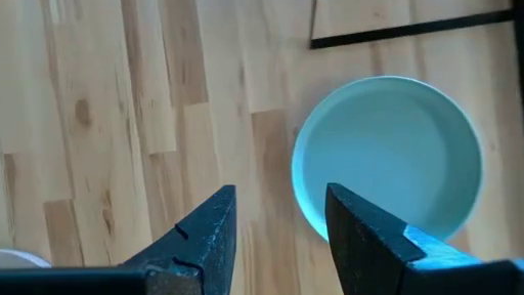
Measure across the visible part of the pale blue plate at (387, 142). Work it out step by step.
Real size ≈ 18.6 cm
Edges: (292, 158), (481, 158)
Size in the image = 481 − 292 = 189 px
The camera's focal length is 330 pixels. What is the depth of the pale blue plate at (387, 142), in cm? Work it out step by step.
Depth = focal length × real size / size in the image = 330 × 18.6 / 189 = 32.5 cm
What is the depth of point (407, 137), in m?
0.350
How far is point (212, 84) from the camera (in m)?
0.371
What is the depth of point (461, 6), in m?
0.338
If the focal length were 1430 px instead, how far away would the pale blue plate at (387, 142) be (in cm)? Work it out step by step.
Depth = focal length × real size / size in the image = 1430 × 18.6 / 189 = 140.7 cm
